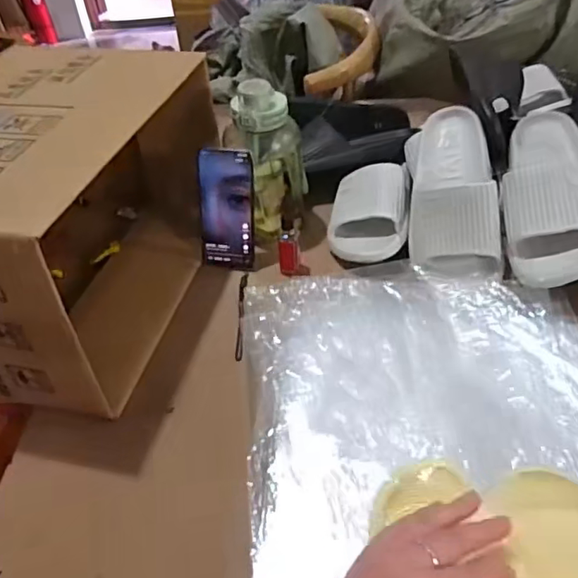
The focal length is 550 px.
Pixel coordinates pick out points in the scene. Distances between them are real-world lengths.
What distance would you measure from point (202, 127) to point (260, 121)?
144mm

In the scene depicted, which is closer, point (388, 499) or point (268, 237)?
point (388, 499)

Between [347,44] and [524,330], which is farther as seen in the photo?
[347,44]

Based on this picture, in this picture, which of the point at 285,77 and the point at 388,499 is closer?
the point at 388,499

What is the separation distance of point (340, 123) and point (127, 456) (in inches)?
25.88

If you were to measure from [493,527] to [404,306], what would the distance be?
0.312 meters

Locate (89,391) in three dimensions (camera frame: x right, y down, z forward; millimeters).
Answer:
(-210, 108, 579)

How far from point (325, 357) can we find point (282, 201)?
12.01 inches

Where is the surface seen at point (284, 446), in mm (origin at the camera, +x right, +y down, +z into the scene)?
(-4, 153, 536)

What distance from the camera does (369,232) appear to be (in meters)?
0.786

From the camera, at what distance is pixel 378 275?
0.694 meters

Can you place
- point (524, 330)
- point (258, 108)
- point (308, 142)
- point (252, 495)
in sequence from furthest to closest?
point (308, 142), point (258, 108), point (524, 330), point (252, 495)

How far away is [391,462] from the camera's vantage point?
1.697 ft

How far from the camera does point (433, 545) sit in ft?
1.159

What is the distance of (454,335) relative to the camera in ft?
2.044

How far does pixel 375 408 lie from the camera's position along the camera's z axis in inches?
22.16

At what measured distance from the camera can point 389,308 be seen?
2.143 ft

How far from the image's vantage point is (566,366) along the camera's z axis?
573 millimetres

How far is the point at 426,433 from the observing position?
54.0cm

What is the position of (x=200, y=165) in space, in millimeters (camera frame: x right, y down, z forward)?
(-118, -165, 737)

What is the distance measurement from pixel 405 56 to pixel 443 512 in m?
1.047

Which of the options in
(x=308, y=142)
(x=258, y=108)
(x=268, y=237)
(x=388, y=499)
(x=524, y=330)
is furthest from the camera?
(x=308, y=142)

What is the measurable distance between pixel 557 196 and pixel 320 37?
2.376 ft
